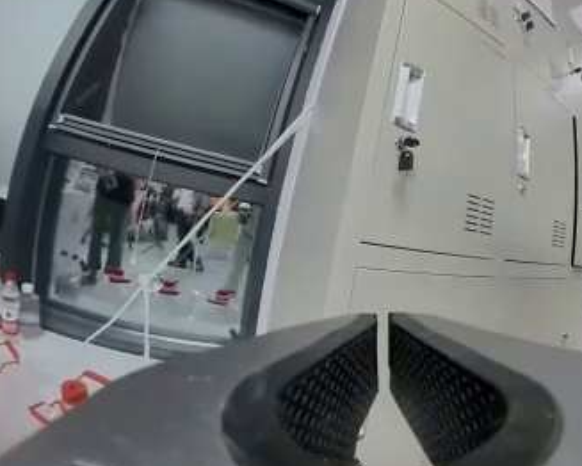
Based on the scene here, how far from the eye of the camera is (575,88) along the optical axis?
415mm

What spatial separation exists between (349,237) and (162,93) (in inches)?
40.80

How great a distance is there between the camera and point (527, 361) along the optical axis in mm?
55

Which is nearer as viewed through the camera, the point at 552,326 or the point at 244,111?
the point at 552,326

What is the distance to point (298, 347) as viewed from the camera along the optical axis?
0.297ft

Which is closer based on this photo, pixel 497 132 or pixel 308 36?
pixel 497 132

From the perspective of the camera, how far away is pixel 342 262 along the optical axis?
329mm

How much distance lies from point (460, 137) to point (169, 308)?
1143mm

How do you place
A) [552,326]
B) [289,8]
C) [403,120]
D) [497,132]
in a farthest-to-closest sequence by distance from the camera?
[289,8]
[552,326]
[497,132]
[403,120]

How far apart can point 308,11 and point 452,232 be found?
46.05 inches

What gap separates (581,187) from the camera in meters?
0.416

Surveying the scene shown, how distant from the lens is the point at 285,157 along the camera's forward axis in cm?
99.9

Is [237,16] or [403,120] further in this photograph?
[237,16]

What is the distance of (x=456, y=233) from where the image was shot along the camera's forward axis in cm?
35.8

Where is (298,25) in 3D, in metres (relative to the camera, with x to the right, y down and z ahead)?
(-0.027, -0.932, 1.025)

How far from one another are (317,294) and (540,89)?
2.181 ft

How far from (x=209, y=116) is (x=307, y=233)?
30.73 inches

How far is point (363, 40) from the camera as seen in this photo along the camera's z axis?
0.374 metres

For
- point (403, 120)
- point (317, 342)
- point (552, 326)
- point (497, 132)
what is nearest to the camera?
point (317, 342)

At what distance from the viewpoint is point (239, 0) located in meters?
0.978

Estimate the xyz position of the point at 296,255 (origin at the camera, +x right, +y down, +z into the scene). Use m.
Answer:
(0.010, 0.043, 0.538)

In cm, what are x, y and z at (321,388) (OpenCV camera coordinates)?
(0.7, 4.9, 8.3)

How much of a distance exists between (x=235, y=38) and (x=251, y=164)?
0.573 metres
